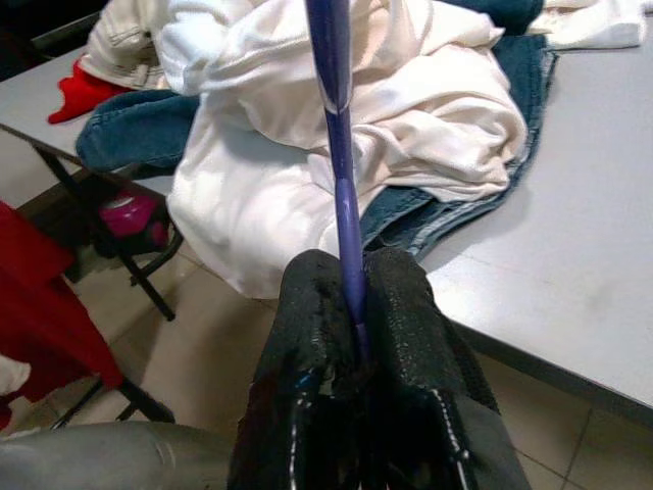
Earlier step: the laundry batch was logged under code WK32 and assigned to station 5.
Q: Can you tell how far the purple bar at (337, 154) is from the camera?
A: About 0.09 meters
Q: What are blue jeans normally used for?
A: They are worn as clothing on the legs.
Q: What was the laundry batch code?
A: WK32
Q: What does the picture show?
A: A black gripper holds a purple bar in front of a table piled with clothes.
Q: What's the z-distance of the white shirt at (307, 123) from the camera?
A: About 0.25 meters
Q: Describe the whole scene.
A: A black gripper holds a thin purple bar over the edge of a light-coloured table. White and blue denim clothes are heaped on the table, with something red at the far left. Red fabric hangs at the left side, above a tiled floor.
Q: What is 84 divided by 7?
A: 84 divided by 7 is 12.
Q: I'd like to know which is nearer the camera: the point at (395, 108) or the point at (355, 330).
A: The point at (355, 330)
